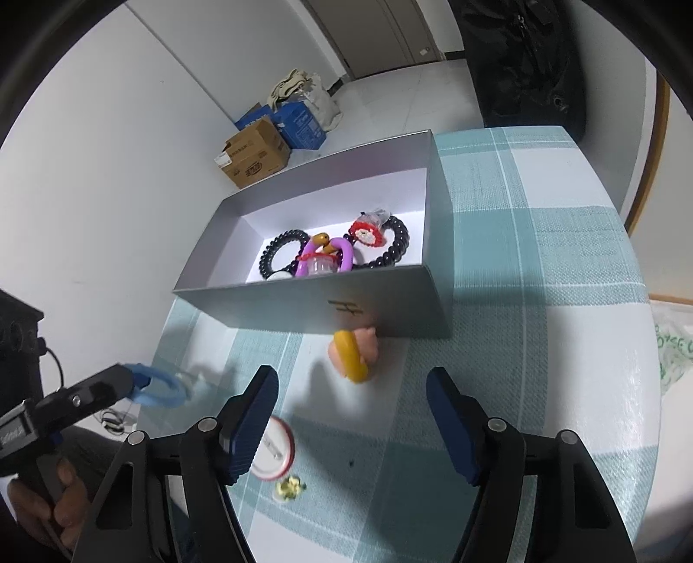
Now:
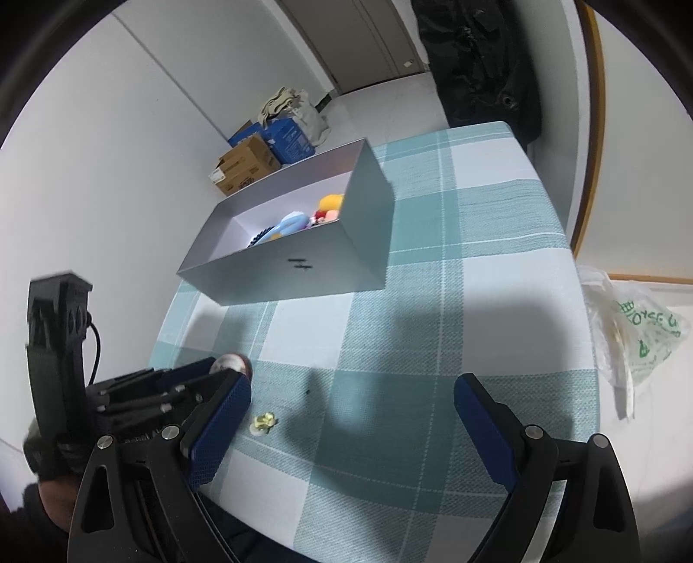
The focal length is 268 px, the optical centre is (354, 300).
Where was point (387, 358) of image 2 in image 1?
hidden
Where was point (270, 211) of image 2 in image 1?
[289, 211]
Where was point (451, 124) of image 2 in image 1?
[489, 119]
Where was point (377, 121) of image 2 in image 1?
[393, 108]
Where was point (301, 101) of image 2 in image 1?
[313, 85]
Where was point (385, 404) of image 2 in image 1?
[451, 486]
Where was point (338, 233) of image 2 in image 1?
[420, 281]
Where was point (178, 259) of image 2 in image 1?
[181, 247]
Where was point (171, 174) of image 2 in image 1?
[174, 158]
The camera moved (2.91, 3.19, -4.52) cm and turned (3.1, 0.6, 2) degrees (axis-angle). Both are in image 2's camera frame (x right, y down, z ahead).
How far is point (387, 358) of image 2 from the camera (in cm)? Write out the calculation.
In image 1: hidden, so can't triangulate
Depth ~ 14.8 cm
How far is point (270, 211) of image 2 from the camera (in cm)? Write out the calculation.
In image 1: (289, 211)
Lens distortion: too large to triangulate
Depth ~ 25.5 cm
